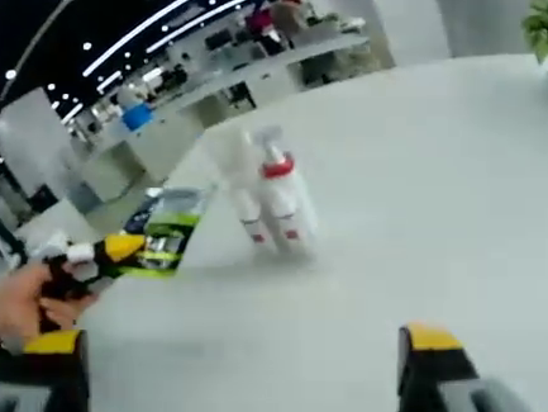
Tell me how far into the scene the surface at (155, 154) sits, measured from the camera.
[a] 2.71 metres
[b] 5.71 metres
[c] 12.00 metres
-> [a]
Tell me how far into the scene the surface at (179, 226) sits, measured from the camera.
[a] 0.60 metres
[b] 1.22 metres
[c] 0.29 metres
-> [c]
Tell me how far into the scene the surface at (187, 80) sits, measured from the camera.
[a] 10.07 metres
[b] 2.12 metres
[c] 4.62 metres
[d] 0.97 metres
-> [c]
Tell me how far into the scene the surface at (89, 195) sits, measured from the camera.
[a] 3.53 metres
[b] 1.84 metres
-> [a]
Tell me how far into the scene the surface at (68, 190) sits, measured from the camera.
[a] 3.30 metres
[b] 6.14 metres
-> [a]
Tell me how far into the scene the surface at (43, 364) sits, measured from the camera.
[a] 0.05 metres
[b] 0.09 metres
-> [a]
